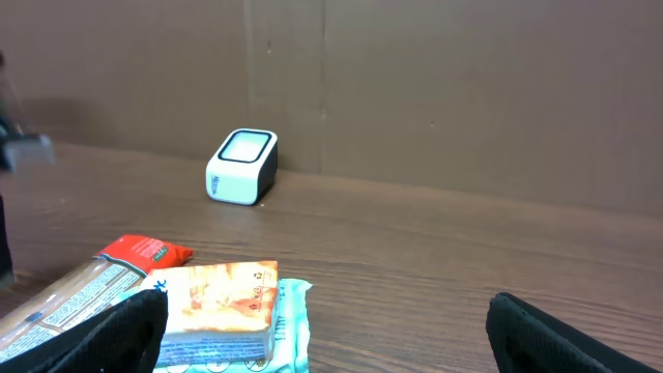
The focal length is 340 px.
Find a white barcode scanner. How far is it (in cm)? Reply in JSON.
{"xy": [242, 165], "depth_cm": 52.2}
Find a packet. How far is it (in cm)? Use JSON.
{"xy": [79, 295], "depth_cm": 30.3}
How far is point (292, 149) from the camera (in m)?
0.656
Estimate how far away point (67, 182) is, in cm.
58.8
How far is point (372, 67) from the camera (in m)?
0.559
